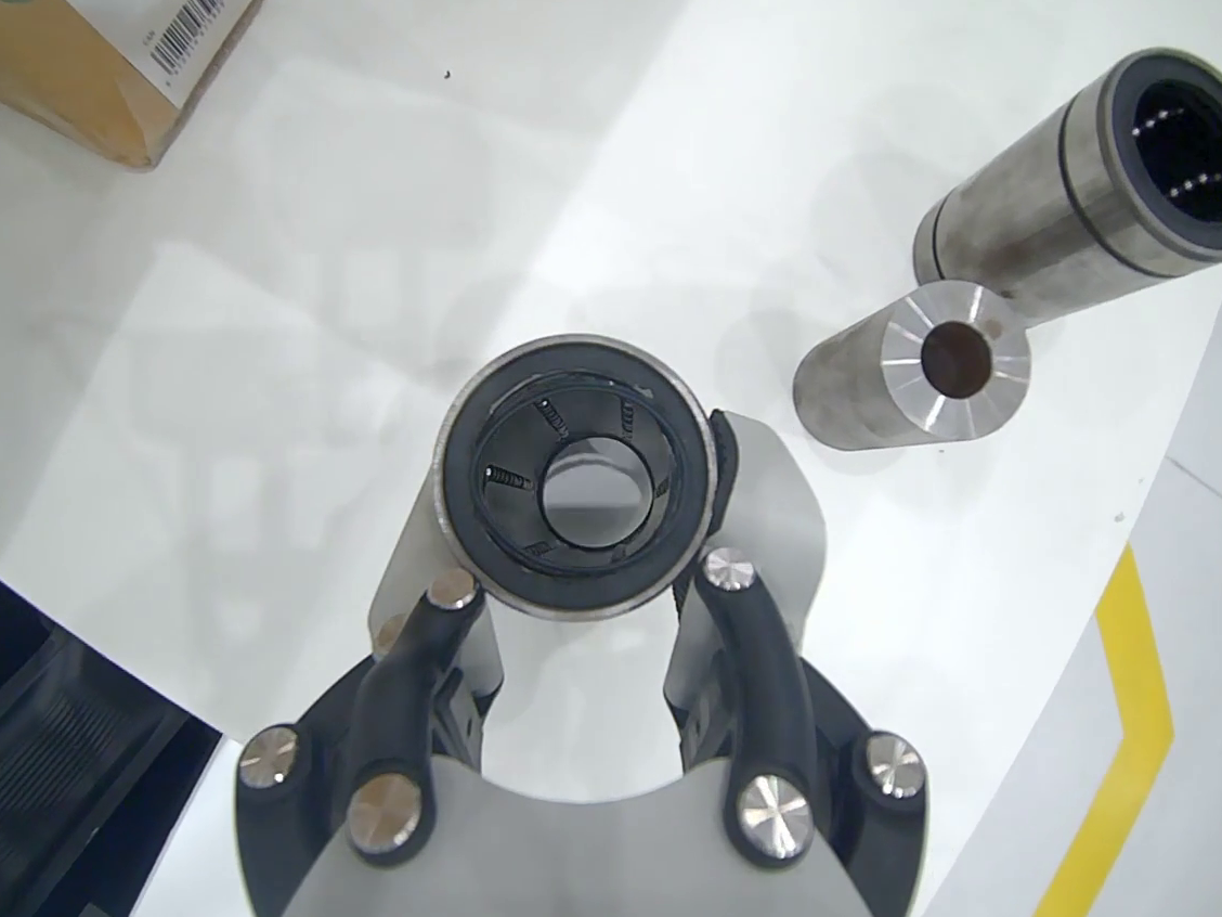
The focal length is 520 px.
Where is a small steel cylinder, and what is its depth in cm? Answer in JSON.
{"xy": [910, 373], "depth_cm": 11.4}
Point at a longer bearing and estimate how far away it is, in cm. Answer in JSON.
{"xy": [1099, 178], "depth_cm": 10.1}
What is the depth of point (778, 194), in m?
0.168
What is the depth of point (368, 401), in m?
0.163
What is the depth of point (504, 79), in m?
0.169
